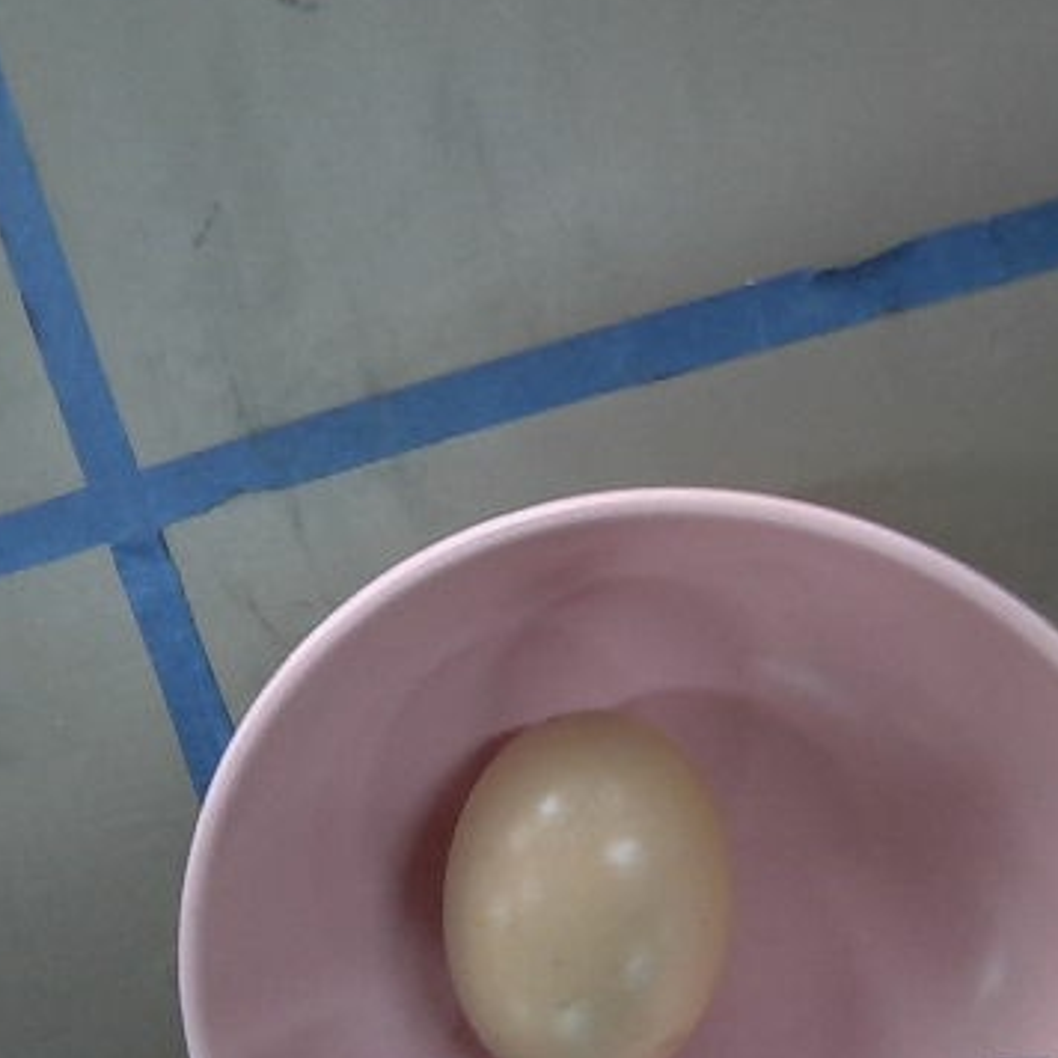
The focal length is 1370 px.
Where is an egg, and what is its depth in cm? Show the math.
Pixel: (589, 863)
Opposite edges: (444, 903), (729, 903)
Span in pixels = 729 - 444 = 285 px
Actual span ~ 4.2 cm
Depth = focal length * actual span / span in pixels = 1370 * 4.2 / 285 = 20.2 cm
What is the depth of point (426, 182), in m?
0.215
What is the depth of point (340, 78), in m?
0.215
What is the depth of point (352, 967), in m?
0.207
